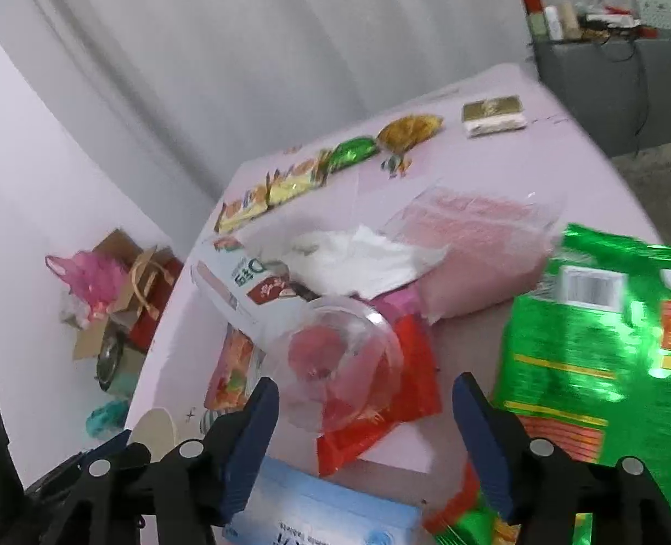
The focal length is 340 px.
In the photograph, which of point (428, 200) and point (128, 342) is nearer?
point (428, 200)

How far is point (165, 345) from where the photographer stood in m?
0.410

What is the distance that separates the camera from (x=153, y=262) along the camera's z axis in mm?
1121

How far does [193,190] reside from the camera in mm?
1294

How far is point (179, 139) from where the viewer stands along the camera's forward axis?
3.590ft

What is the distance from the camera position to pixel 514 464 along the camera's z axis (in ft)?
0.199

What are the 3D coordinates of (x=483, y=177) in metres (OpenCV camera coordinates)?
(0.148, -0.099, 0.312)

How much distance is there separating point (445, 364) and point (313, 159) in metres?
0.361

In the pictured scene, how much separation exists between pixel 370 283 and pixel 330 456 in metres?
0.118

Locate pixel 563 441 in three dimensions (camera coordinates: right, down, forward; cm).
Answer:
(11.7, 8.6, 13.0)

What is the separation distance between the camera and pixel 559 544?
0.113 ft

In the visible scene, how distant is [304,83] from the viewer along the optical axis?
93.8 centimetres

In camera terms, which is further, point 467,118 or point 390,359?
point 467,118

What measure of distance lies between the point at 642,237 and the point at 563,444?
18.2 centimetres

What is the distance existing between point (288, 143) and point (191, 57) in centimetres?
46.8

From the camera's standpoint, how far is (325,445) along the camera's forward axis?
0.192 metres

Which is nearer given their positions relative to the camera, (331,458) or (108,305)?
(331,458)

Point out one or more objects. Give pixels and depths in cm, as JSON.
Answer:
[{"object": "green wrapper", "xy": [624, 376], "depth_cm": 12.7}]
